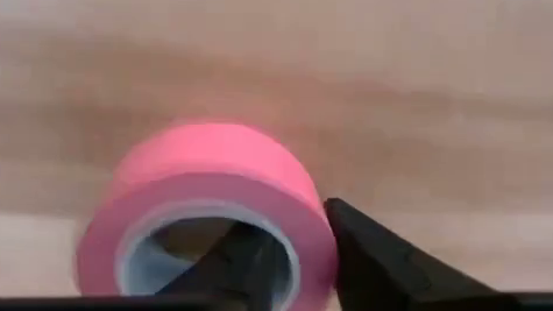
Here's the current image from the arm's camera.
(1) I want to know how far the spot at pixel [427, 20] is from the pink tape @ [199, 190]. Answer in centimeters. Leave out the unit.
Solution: 7.0
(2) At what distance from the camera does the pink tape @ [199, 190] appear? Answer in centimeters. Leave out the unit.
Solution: 8.0
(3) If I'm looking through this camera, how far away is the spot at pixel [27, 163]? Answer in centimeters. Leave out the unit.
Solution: 10.3
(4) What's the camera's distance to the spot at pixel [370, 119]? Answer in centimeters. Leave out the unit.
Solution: 10.6
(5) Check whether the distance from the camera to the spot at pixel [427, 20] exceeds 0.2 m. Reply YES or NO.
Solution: NO
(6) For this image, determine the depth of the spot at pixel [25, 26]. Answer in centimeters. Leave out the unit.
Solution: 8.7
